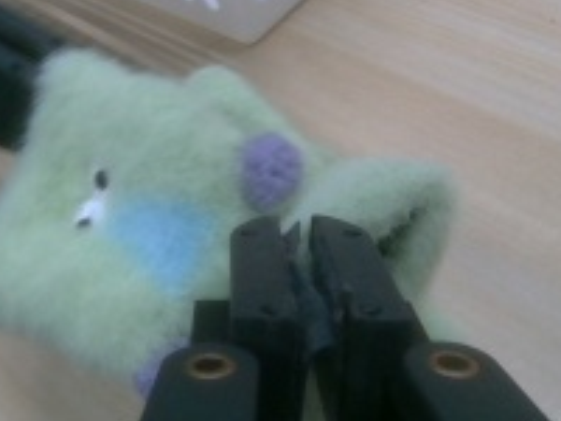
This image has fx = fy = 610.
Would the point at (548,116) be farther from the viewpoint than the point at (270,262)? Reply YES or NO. YES
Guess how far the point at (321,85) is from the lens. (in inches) 8.9 inches
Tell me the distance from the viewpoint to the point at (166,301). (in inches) 3.8 inches
